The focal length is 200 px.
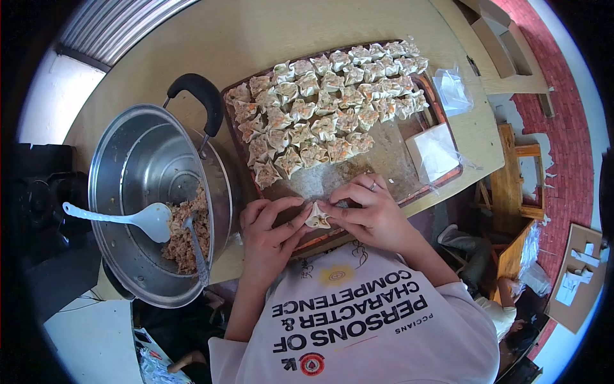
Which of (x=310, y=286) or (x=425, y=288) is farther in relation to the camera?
(x=310, y=286)

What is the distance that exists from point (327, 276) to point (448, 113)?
0.383 m

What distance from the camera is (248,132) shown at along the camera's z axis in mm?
260

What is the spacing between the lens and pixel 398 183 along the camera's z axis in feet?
0.993

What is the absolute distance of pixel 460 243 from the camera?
128.5 cm

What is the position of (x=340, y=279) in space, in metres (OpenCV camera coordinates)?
(0.034, 0.113, 0.250)

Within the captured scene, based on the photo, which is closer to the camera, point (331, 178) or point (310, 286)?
point (310, 286)

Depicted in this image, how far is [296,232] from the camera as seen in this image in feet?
0.902

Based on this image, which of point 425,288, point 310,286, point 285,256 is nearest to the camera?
point 425,288

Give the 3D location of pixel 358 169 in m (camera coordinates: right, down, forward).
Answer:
(0.065, -0.042, 0.297)

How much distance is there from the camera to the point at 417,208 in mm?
327

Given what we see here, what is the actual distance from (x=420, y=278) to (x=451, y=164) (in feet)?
0.641

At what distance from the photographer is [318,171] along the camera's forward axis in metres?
0.292

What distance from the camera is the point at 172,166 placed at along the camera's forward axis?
0.287m

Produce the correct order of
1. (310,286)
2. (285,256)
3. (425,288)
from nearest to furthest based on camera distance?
(425,288)
(310,286)
(285,256)

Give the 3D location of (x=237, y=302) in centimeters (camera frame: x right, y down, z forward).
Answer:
(-13.3, 18.1, 28.1)

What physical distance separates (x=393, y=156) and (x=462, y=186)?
18.6 centimetres

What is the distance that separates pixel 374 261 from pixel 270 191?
0.612ft

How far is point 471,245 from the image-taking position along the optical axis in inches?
47.35

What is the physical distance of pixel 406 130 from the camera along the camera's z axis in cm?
29.6

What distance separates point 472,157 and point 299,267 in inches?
16.98

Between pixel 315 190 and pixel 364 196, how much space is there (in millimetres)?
80

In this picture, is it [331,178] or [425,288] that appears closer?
[425,288]
